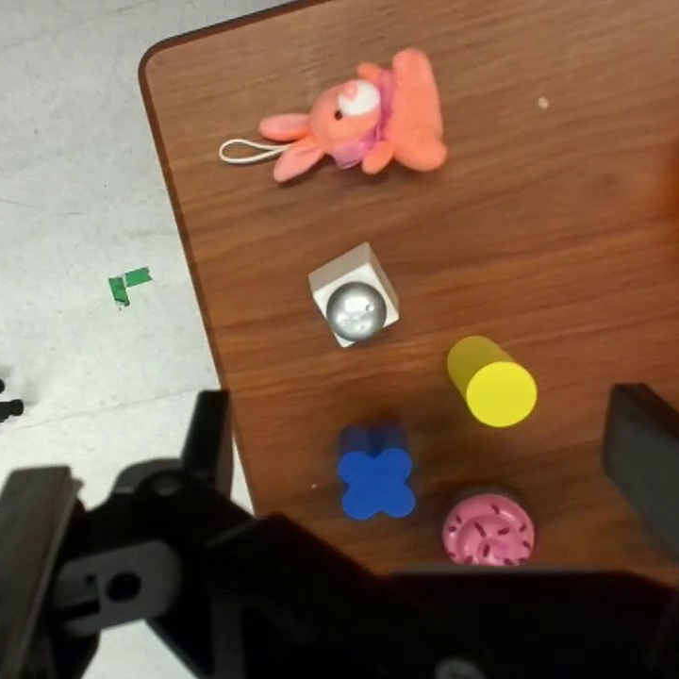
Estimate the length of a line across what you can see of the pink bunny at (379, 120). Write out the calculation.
Real span ~ 7.4 cm
Opposite edges: (290, 145), (440, 104)
Span in the image = sqrt((440 - 290)**2 + (145 - 104)**2) = 156 px
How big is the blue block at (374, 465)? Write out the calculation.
Real span ~ 4.4 cm
Opposite edges: (372, 428), (378, 513)
Span in the image = sqrt((378 - 372)**2 + (513 - 428)**2) = 85 px
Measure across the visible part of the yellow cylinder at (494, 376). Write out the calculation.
Real span ~ 2.8 cm
Opposite edges: (467, 404), (512, 359)
Span in the image = sqrt((512 - 467)**2 + (404 - 359)**2) = 64 px
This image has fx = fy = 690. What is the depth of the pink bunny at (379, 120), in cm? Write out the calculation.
Distance from the camera = focal length * real span / span in the image = 690 * 7.4 / 156 = 32.7 cm
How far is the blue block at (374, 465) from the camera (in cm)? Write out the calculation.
Distance from the camera = focal length * real span / span in the image = 690 * 4.4 / 85 = 35.7 cm
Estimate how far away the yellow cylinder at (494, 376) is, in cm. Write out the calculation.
Distance from the camera = focal length * real span / span in the image = 690 * 2.8 / 64 = 30.2 cm
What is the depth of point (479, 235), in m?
0.354
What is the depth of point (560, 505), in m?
0.380
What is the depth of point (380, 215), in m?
0.356
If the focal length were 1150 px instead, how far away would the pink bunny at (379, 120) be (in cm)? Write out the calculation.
Distance from the camera = focal length * real span / span in the image = 1150 * 7.4 / 156 = 54.6 cm
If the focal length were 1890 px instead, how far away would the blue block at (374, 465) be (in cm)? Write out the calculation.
Distance from the camera = focal length * real span / span in the image = 1890 * 4.4 / 85 = 97.8 cm
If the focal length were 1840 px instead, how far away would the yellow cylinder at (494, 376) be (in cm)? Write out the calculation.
Distance from the camera = focal length * real span / span in the image = 1840 * 2.8 / 64 = 80.5 cm
